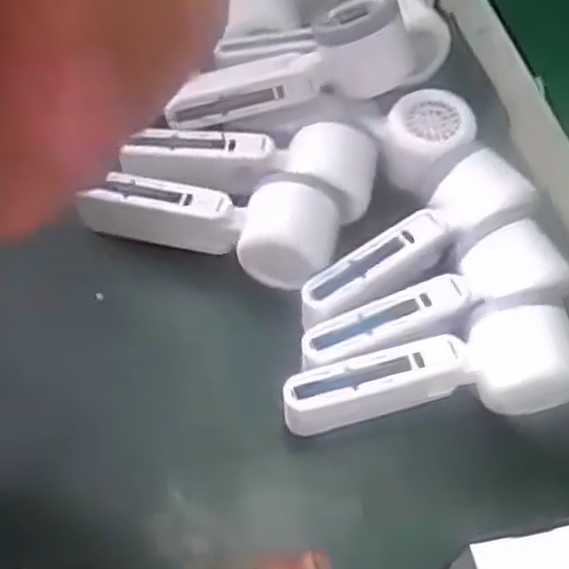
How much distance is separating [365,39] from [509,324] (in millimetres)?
195

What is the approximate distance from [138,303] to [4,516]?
147 mm

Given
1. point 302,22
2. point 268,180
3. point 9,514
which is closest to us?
point 9,514

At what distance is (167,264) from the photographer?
498mm

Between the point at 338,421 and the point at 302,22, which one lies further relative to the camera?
the point at 302,22

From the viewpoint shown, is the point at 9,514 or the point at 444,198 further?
the point at 444,198

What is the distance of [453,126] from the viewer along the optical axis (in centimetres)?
50.4

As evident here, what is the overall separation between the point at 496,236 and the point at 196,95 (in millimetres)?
209

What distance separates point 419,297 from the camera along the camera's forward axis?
1.476 feet

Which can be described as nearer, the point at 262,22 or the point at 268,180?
the point at 268,180

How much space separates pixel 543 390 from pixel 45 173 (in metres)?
0.337

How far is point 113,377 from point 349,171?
8.00 inches

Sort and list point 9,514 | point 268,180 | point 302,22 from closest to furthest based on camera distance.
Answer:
point 9,514
point 268,180
point 302,22

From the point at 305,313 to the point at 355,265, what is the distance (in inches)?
1.60

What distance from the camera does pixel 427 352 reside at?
43.1cm

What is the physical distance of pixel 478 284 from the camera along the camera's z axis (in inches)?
18.03

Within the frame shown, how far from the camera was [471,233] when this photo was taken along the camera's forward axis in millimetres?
469

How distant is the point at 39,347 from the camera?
1.558 feet

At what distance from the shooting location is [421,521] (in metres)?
0.500

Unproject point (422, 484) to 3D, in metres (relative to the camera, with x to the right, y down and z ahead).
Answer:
(0.088, 0.128, 0.499)

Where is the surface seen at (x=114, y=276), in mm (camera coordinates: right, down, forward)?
(-106, -5, 486)

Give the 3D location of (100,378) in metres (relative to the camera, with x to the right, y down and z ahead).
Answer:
(-0.116, 0.059, 0.489)

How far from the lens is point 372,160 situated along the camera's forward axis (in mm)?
521
